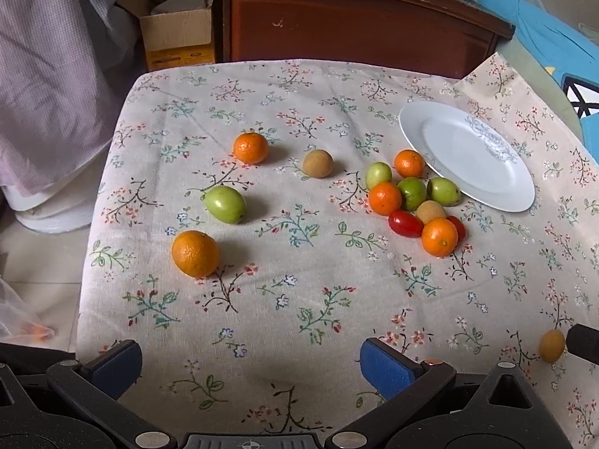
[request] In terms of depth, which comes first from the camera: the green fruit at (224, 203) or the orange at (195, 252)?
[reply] The orange
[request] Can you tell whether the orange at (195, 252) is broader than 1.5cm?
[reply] Yes
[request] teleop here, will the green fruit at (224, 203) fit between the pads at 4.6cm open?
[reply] Yes
